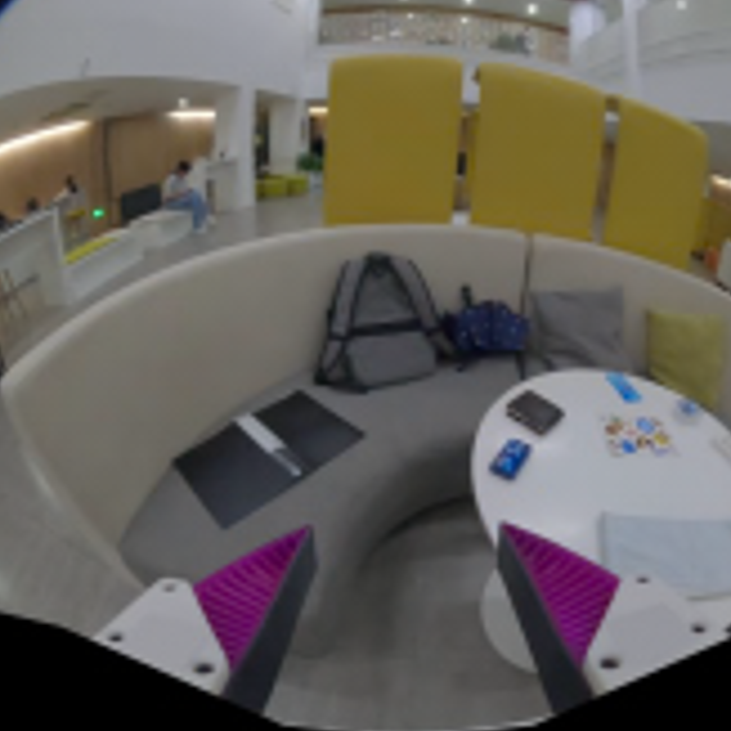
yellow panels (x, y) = (522, 154)
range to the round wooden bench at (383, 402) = No round wooden bench in this image
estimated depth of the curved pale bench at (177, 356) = 100.2 cm
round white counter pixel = (580, 482)
